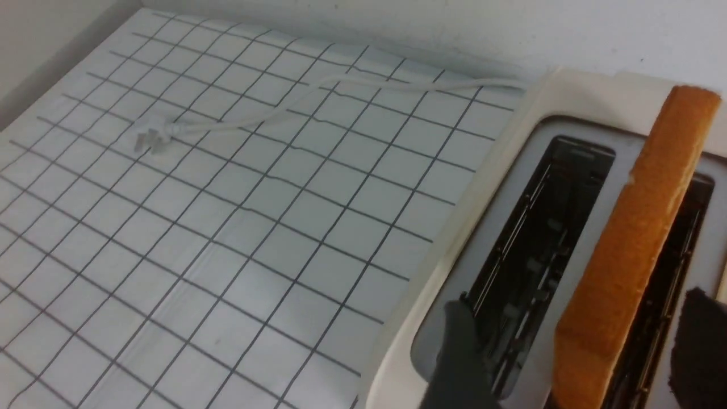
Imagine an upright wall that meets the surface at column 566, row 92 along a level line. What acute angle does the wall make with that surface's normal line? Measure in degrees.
3
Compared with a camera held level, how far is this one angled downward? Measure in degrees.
52
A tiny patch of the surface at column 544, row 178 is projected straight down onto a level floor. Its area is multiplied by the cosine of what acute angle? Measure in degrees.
48
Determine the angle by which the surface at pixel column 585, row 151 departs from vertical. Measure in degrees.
62
